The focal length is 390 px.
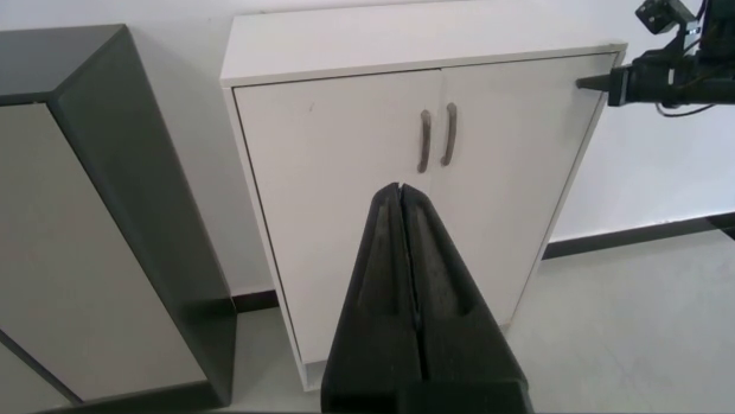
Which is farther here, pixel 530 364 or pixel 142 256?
pixel 530 364

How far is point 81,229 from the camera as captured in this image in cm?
52.1

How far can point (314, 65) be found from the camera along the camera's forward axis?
0.457m

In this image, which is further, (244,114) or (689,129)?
(689,129)

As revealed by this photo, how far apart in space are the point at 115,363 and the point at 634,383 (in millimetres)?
1185

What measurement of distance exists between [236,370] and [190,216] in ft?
1.495

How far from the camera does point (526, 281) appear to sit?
2.657ft

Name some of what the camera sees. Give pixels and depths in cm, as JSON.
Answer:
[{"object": "cabinet", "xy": [346, 137], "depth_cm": 50.8}]

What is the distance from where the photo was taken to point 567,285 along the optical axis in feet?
3.819

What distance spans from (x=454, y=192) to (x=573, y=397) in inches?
27.69

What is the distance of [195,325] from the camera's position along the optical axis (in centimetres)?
75.9

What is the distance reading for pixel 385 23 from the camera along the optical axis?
0.605m

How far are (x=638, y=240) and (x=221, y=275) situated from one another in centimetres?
130.5

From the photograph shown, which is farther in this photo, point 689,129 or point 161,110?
point 689,129

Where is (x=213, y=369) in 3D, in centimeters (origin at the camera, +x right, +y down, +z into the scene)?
(-33.4, 35.3, 84.6)

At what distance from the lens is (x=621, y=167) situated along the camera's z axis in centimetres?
111.4

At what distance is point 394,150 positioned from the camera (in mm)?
536

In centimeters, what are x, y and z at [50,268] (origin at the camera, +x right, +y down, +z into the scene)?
(-45.5, 8.8, 55.9)
